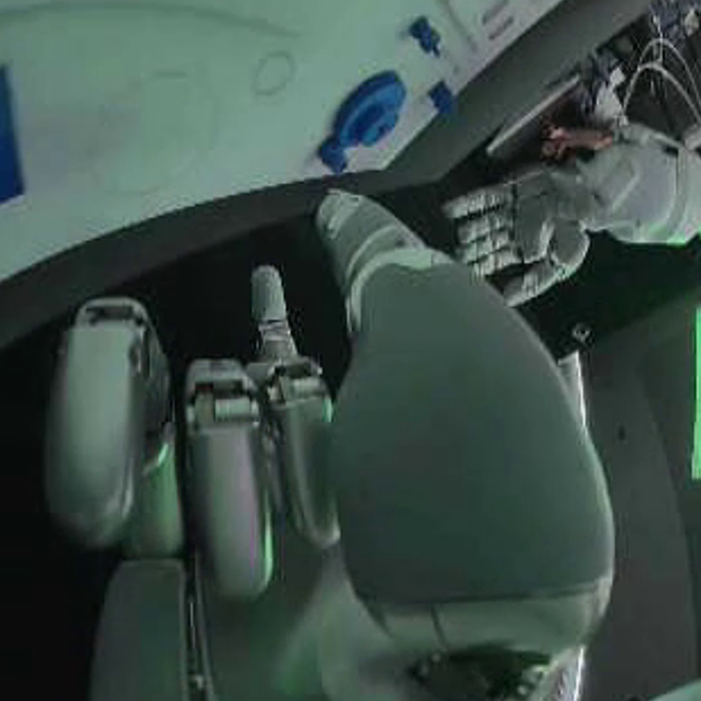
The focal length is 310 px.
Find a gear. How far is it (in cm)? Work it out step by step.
Position in the image: (370, 116)
Edges: (322, 161), (401, 83)
Apparent span = √((401 - 322)² + (161 - 83)²) = 111 px
Physical span ≈ 7.6 cm
Depth = focal length × physical span / apparent span = 310 × 7.6 / 111 = 21.2 cm
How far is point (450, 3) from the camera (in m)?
0.138
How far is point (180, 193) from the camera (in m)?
0.158
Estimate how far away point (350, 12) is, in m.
0.119
